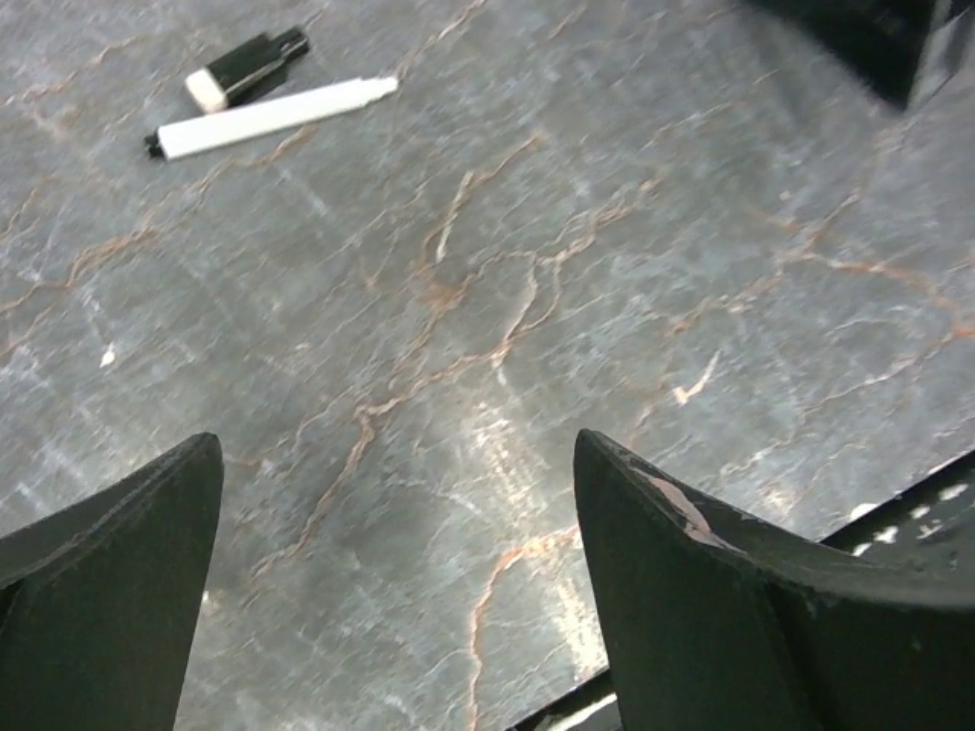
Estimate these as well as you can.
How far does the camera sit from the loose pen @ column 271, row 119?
8.2 inches.

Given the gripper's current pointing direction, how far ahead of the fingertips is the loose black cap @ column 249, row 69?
4.7 inches from the fingertips.

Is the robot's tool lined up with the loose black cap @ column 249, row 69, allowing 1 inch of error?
no

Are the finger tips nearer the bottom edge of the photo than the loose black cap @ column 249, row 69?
Yes.

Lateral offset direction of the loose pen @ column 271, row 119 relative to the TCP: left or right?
From what I can see, left.

